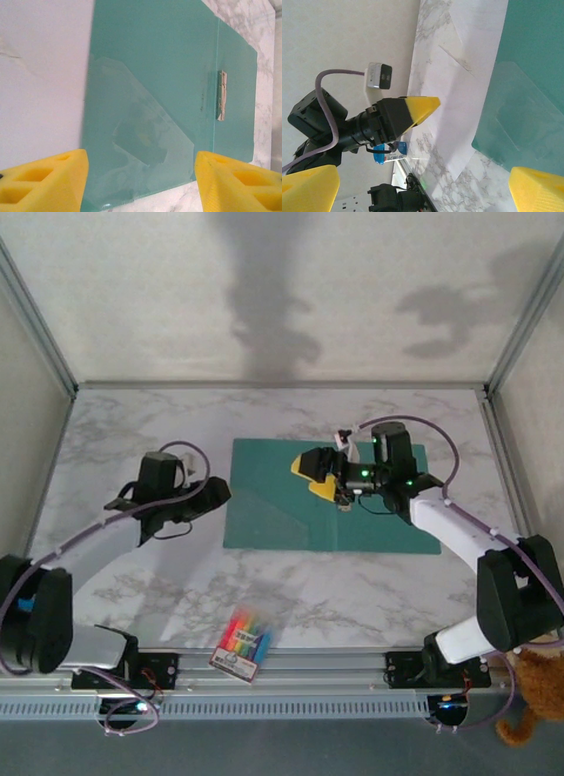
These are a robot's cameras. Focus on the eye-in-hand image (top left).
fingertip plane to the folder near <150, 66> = 154 mm
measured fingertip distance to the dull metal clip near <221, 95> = 292 mm
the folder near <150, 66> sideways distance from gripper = 9 mm to the right
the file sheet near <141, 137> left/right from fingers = 2 mm to the left
